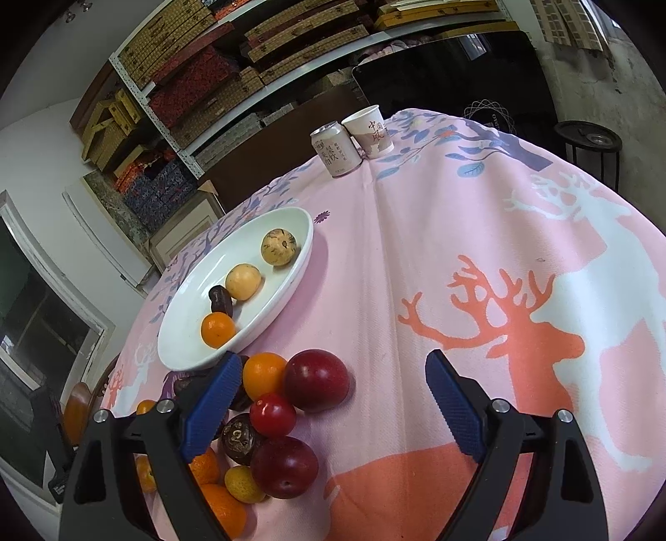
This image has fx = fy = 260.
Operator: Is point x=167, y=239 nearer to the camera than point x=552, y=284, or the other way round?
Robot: point x=552, y=284
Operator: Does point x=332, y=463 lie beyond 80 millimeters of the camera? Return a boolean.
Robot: true
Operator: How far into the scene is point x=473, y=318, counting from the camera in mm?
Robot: approx. 138 millimeters
